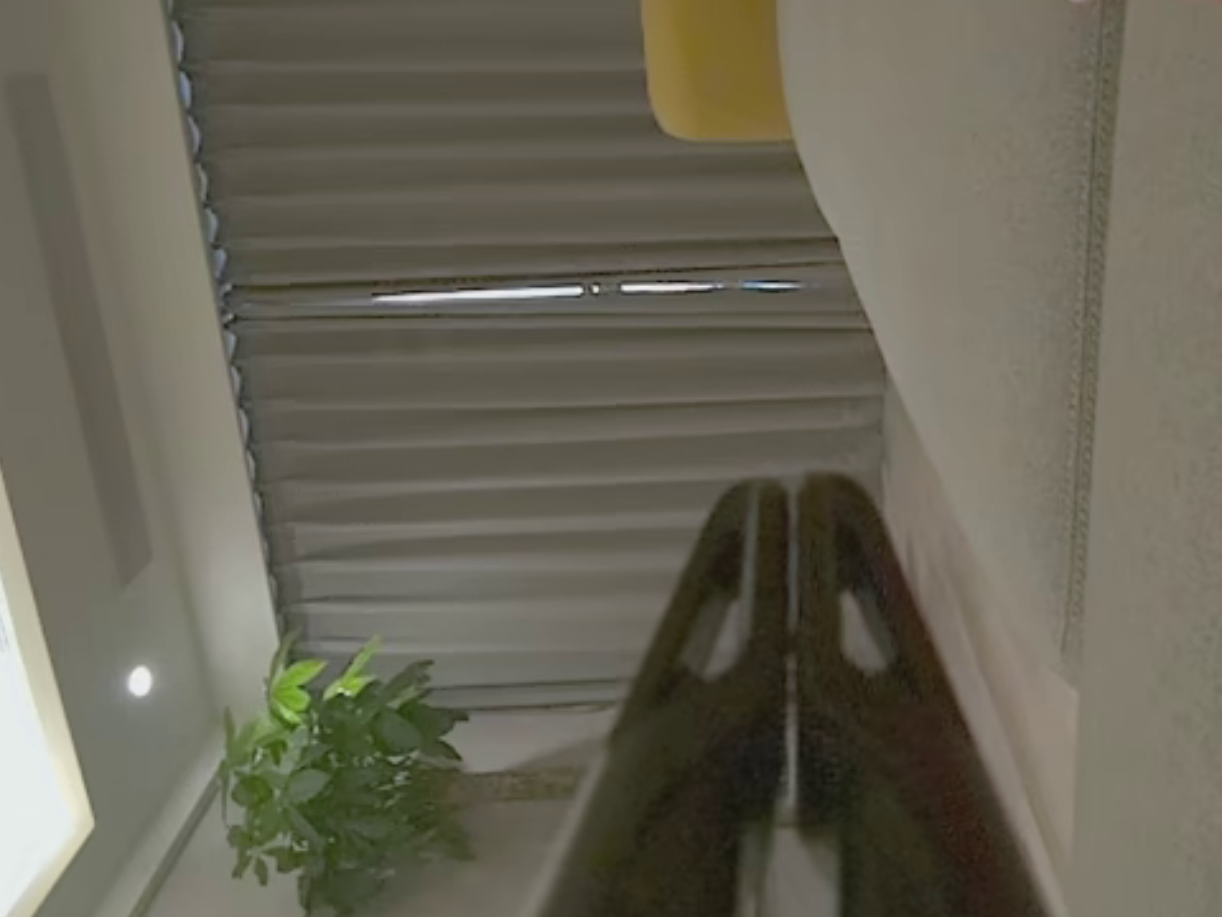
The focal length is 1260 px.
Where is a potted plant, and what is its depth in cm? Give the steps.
Location: (332, 785)
Edges: (222, 801), (456, 796)
Span in the image = √((456 - 222)² + (801 - 796)²) = 234 px
Real span ≈ 62.7 cm
Distance from the camera = focal length · real span / span in the image = 1260 · 62.7 / 234 = 337.6 cm
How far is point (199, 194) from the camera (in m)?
3.619
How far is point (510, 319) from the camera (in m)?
3.821
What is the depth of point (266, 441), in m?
3.937
